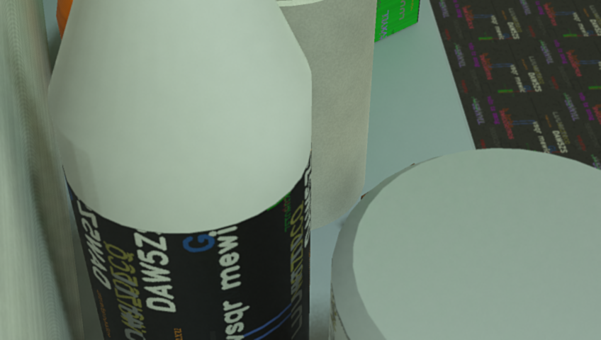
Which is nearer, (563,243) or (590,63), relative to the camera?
(563,243)

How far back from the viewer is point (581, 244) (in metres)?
0.17

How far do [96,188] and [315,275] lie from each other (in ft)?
0.47

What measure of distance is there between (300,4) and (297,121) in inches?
3.50

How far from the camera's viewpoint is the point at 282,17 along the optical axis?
0.18m

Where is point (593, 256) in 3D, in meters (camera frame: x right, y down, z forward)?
(0.056, 0.017, 0.173)

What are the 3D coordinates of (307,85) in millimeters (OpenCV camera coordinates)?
(2, -18, 188)

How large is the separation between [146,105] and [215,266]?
0.137 ft

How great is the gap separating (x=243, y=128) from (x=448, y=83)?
23.5cm

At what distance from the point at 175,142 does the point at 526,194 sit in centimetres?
7.2

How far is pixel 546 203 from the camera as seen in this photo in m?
0.18

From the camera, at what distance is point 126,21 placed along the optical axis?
162 millimetres

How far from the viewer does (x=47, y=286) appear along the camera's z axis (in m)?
0.21

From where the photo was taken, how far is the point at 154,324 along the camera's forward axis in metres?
0.20

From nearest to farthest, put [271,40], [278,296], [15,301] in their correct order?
[15,301], [271,40], [278,296]

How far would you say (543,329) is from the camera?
6.29 inches

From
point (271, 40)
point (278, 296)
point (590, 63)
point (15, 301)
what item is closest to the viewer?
point (15, 301)

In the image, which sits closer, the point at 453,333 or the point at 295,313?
the point at 453,333

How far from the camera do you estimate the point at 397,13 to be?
414 millimetres

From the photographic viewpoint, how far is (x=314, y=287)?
1.014 ft

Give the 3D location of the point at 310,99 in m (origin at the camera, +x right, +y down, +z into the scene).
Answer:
(0.002, -0.015, 0.190)

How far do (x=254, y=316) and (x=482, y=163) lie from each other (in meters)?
0.06

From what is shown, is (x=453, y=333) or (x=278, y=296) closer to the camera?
(x=453, y=333)
